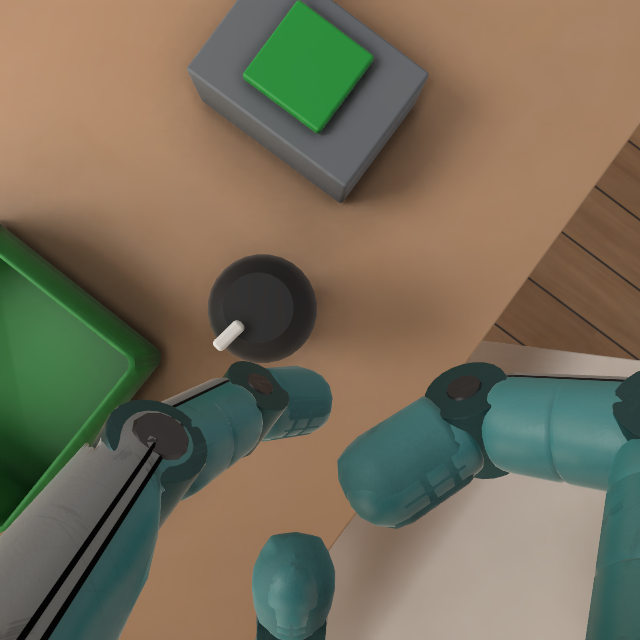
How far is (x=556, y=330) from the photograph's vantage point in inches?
43.32

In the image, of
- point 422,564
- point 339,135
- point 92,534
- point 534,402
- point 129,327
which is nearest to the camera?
point 92,534

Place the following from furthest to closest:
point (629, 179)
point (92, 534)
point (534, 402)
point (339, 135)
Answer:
point (629, 179)
point (339, 135)
point (534, 402)
point (92, 534)

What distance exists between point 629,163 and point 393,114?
1.10 meters

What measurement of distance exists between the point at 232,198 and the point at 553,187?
0.676 feet

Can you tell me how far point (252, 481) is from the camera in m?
0.31

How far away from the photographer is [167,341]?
30.5 centimetres

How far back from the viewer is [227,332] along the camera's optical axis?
214 millimetres

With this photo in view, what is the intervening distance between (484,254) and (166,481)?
0.28 m

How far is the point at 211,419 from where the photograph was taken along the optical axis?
0.09 m

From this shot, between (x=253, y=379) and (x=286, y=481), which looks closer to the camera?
(x=253, y=379)

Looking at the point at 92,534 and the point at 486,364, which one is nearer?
the point at 92,534

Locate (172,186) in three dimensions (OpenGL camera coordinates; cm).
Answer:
(-9.3, 8.4, -30.5)

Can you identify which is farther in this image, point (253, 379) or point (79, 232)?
point (79, 232)

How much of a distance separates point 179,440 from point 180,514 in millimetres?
253

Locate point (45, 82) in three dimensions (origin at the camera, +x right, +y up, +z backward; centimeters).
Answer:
(-17.2, 14.9, -30.3)

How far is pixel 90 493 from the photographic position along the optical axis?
6.7 cm

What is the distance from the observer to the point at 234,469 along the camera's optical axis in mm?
306

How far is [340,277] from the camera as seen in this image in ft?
1.01

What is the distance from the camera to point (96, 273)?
0.30 meters

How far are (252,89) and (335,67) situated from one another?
4.7cm

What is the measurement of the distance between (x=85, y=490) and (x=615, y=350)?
1256 mm

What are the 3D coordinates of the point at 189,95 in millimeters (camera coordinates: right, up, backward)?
(-82, 142, -305)
